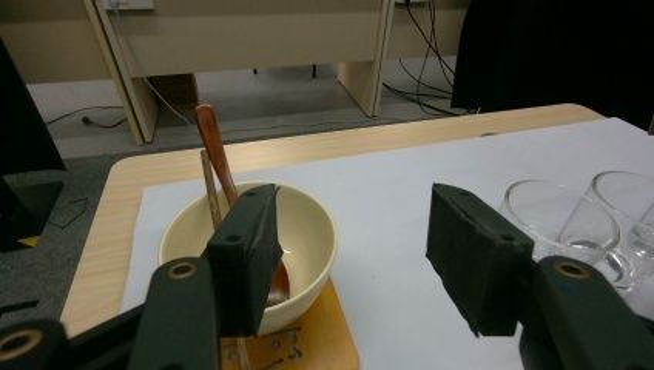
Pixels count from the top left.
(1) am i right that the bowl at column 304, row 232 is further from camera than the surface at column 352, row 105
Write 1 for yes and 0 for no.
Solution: 0
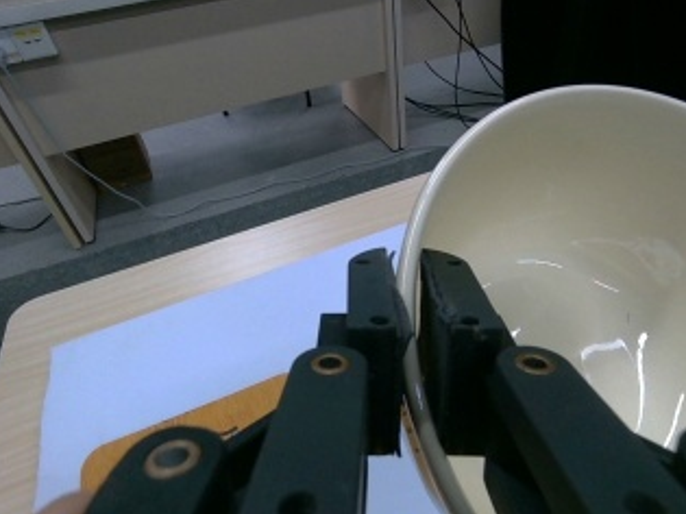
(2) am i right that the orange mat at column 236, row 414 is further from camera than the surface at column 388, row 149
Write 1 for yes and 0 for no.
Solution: 0
